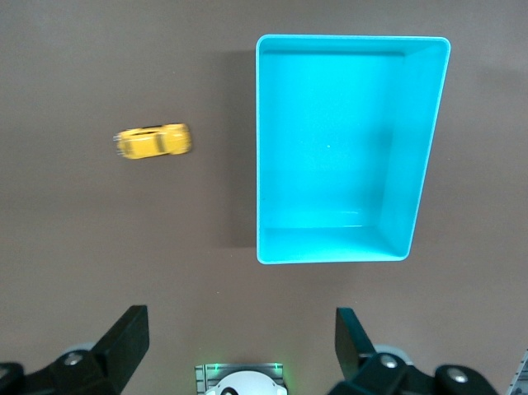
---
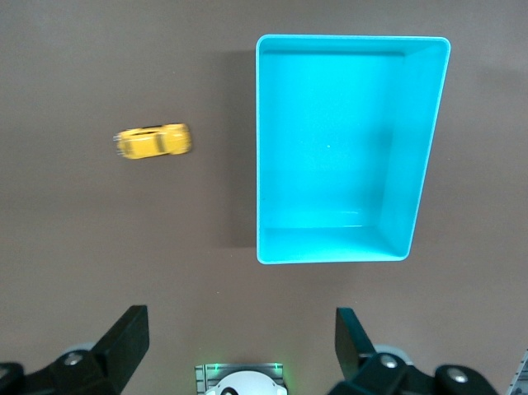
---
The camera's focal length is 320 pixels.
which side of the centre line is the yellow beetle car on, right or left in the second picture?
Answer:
left
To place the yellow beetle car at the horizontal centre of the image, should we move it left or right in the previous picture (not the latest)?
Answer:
right
